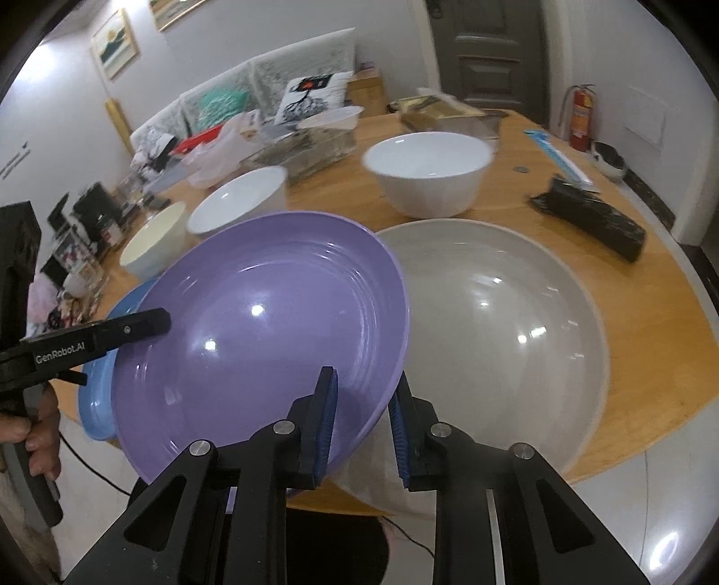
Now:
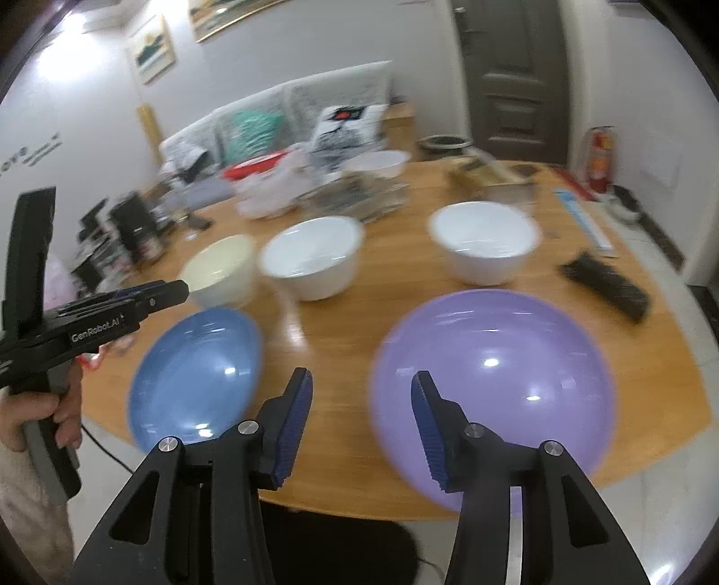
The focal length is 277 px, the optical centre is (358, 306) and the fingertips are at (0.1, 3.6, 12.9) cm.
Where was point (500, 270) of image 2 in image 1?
[448, 196]
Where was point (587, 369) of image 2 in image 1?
[574, 313]
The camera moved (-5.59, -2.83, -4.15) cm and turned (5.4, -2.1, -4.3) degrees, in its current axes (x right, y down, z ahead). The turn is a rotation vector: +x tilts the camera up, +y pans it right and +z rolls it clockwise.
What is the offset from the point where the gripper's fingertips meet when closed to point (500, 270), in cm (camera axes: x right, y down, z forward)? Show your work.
Same point in image 1: (448, 196)
Lens distortion: too large to triangulate
Depth ≈ 24.8 cm
Right of the camera ≈ 14.1 cm
Down from the camera ≈ -3.5 cm
Offset = (right, down, depth) - fingertips = (14.1, -3.5, 24.8) - (0.1, 3.6, 12.9) = (14.0, -7.1, 11.9) cm
Would closing now pinch that exact spot? no
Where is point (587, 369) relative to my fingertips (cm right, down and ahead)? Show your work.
Same point in image 1: (574, 313)
Lens distortion: too large to triangulate
Depth ≈ 17.3 cm
Right of the camera ≈ 19.7 cm
Down from the camera ≈ 5.4 cm
Offset = (right, down, depth) - fingertips = (19.7, 5.4, 17.3) - (0.1, 3.6, 12.9) = (19.6, 1.8, 4.4) cm
Would closing now pinch that exact spot? no
